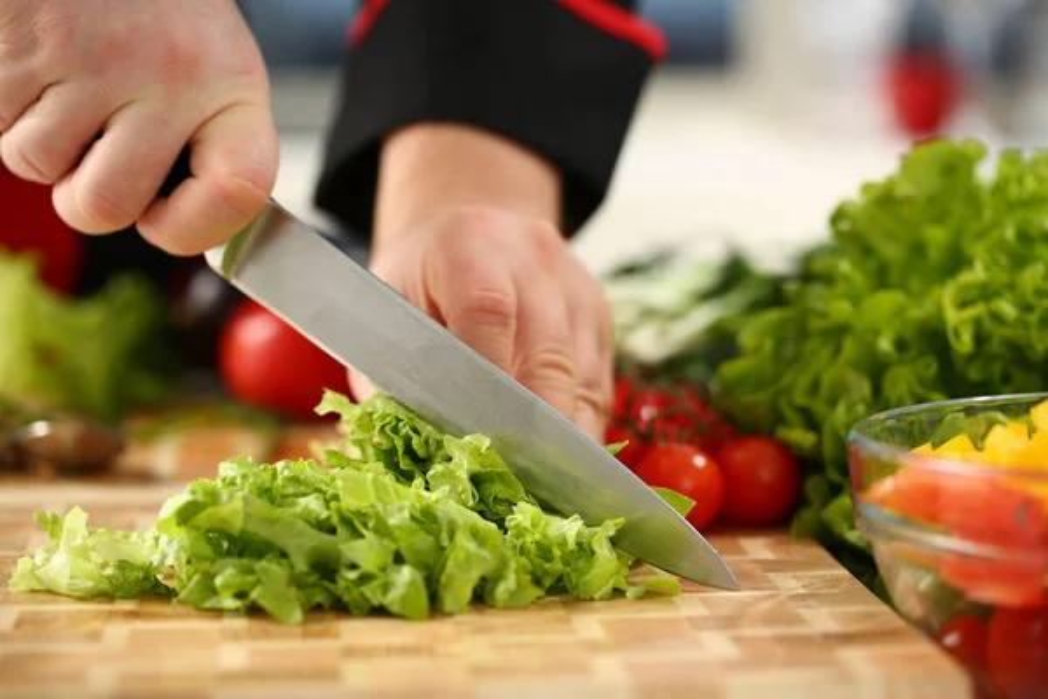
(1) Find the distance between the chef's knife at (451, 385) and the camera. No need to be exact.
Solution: Its depth is about 71 cm.
